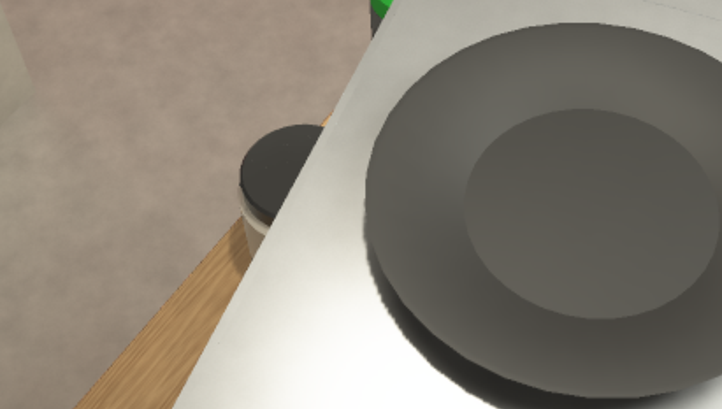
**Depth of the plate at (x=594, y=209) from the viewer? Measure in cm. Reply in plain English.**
51.7 centimetres or so.

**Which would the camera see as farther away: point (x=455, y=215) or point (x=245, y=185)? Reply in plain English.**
Looks like point (x=245, y=185).

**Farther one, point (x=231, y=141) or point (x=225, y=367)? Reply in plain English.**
Point (x=231, y=141), it's more distant.

